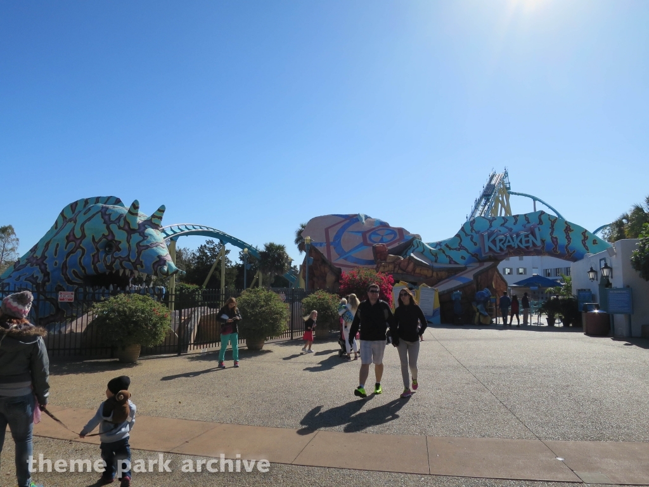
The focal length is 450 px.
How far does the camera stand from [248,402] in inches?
245

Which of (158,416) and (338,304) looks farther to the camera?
(338,304)

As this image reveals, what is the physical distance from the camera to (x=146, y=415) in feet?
18.7

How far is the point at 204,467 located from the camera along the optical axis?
4105mm

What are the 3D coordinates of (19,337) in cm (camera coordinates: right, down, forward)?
(-237, 73, 349)

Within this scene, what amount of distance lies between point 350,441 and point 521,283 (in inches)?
1159

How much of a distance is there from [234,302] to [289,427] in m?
4.75

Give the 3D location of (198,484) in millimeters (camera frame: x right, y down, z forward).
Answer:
(-1061, 2018, 3768)

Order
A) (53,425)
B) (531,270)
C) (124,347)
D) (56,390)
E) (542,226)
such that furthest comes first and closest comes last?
(531,270)
(542,226)
(124,347)
(56,390)
(53,425)

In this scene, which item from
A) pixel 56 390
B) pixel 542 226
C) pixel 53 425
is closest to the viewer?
pixel 53 425

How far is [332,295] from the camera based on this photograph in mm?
14492

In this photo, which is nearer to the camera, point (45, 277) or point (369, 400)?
point (369, 400)

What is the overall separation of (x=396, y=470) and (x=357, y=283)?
11.0 metres

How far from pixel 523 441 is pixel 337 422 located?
2.00m

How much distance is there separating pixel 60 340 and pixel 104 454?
8.09 m

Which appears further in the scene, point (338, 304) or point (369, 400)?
point (338, 304)

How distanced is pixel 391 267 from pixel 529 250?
769 cm

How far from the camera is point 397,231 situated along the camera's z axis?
118ft

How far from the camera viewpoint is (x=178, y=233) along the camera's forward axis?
1137 inches

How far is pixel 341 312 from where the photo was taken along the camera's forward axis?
32.1 ft

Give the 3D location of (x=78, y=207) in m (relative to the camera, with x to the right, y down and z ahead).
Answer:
(-8.31, -1.23, 15.19)

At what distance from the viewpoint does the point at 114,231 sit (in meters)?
13.2

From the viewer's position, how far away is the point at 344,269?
33.7 metres
